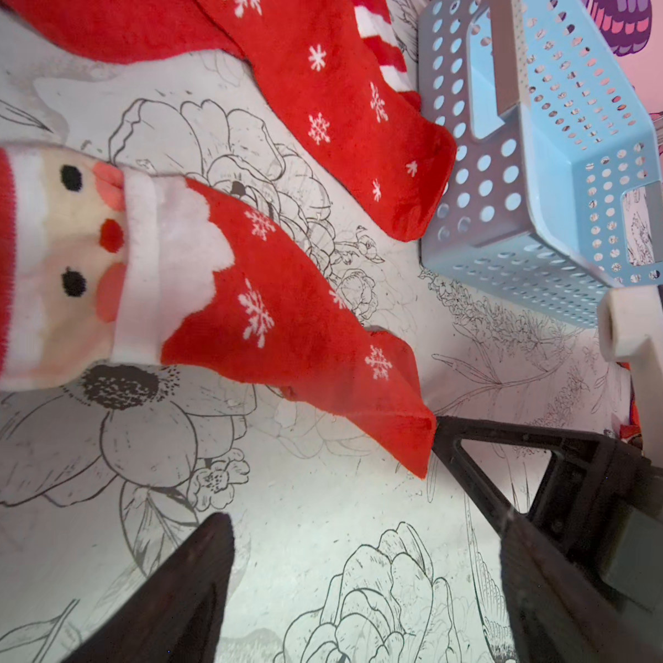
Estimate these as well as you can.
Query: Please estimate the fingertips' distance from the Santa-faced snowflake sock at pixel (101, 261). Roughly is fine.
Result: About 0.12m from the Santa-faced snowflake sock at pixel (101, 261).
